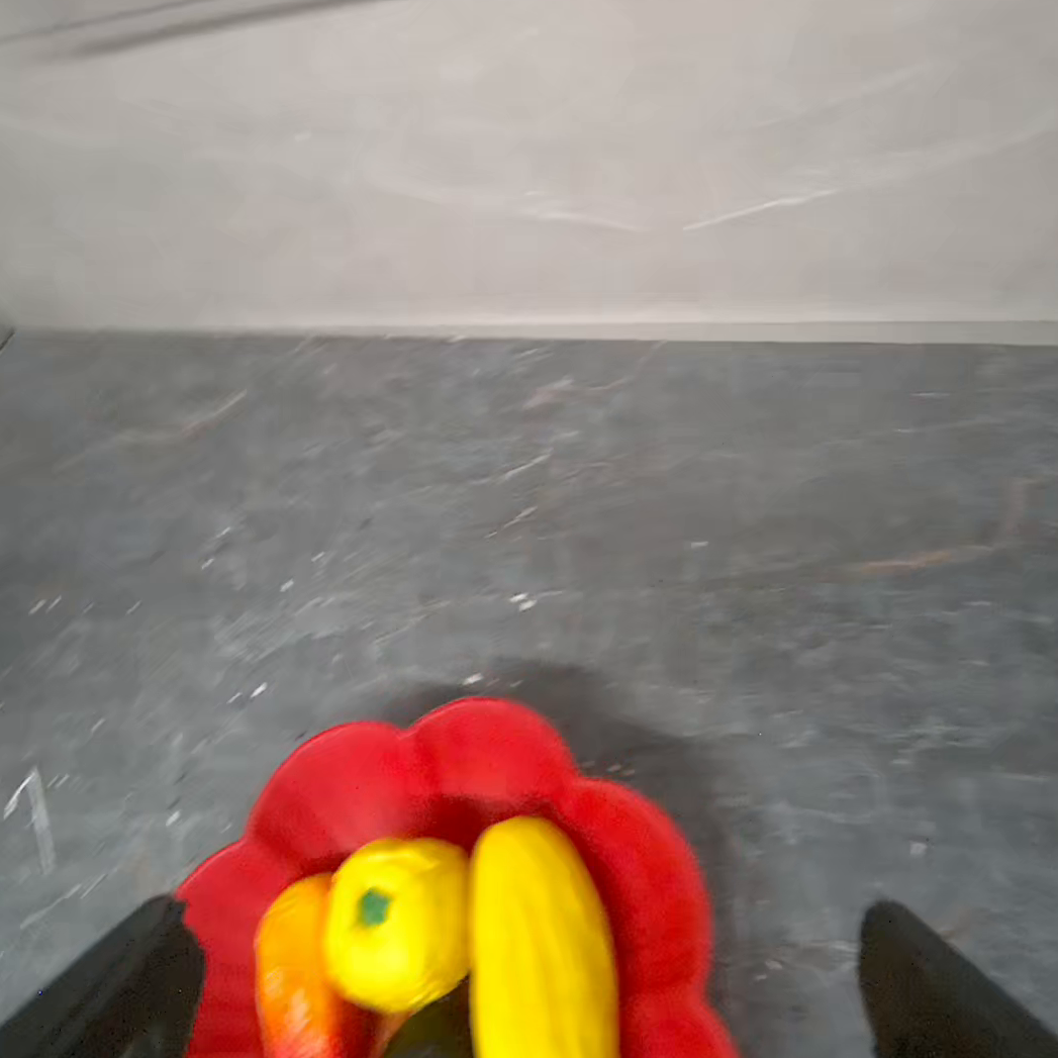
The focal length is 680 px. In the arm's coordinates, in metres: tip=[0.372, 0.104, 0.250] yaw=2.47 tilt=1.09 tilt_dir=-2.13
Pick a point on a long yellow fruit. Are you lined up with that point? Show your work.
Long yellow fruit: pixel (540, 928)
Where the gripper would land, going straight down: (651, 1003)
Offset right in the picture ~ -0.040 m
Offset up in the picture ~ 0.023 m
Picture right, in the arm's axes = (cos(yaw), sin(yaw)) = (cos(2.47), sin(2.47)) = (-0.783, 0.622)
Picture up, in the arm's axes = (-sin(yaw), cos(yaw)) = (-0.622, -0.783)
Move = offset right * picture right + offset up * picture up = -0.040 * (-0.783, 0.622) + 0.023 * (-0.622, -0.783) = (0.017, -0.043) m
New position = tip + move = (0.372, 0.104) + (0.017, -0.043) = (0.389, 0.061) m
Distance to move = sqrt(0.017**2 + (-0.043)**2) = 0.046 m
Lined up (within 0.02 m)? 0.046 >= 0.02, so no
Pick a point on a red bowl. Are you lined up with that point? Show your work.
Red bowl: pixel (459, 772)
Where the gripper would land, going straight down: (651, 1003)
Offset right in the picture ~ -0.086 m
Offset up in the picture ~ 0.090 m
Picture right, in the arm's axes = (cos(yaw), sin(yaw)) = (cos(2.47), sin(2.47)) = (-0.783, 0.622)
Picture up, in the arm's axes = (-sin(yaw), cos(yaw)) = (-0.622, -0.783)
Move = offset right * picture right + offset up * picture up = -0.086 * (-0.783, 0.622) + 0.090 * (-0.622, -0.783) = (0.011, -0.124) m
New position = tip + move = (0.372, 0.104) + (0.011, -0.124) = (0.383, -0.020) m
Distance to move = sqrt(0.011**2 + (-0.124)**2) = 0.124 m
Lined up (within 0.02 m)? 0.124 >= 0.02, so no
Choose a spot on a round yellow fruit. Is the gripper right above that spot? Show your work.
Round yellow fruit: pixel (398, 898)
Where the gripper would land, going straight down: (651, 1003)
Offset right in the picture ~ -0.097 m
Offset up in the picture ~ 0.034 m
Picture right, in the arm's axes = (cos(yaw), sin(yaw)) = (cos(2.47), sin(2.47)) = (-0.783, 0.622)
Picture up, in the arm's axes = (-sin(yaw), cos(yaw)) = (-0.622, -0.783)
Move = offset right * picture right + offset up * picture up = -0.097 * (-0.783, 0.622) + 0.034 * (-0.622, -0.783) = (0.055, -0.087) m
New position = tip + move = (0.372, 0.104) + (0.055, -0.087) = (0.427, 0.017) m
Distance to move = sqrt(0.055**2 + (-0.087)**2) = 0.103 m
Lined up (within 0.02 m)? 0.103 >= 0.02, so no
